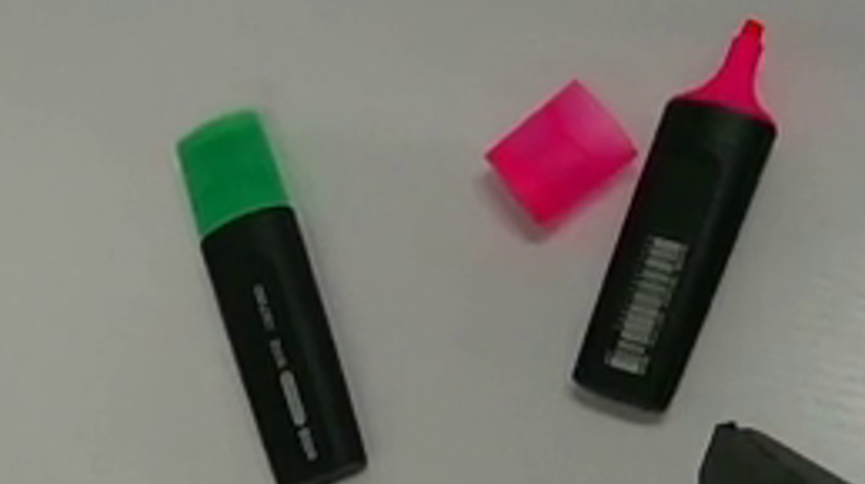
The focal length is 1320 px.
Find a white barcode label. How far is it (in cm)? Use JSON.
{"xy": [666, 255], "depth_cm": 30.5}
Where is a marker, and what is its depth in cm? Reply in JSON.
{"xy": [716, 135], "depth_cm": 30.8}
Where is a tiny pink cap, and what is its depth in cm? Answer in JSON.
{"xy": [569, 151], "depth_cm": 32.4}
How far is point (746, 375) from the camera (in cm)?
30.3
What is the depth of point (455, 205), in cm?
34.3
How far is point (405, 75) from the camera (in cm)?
36.1
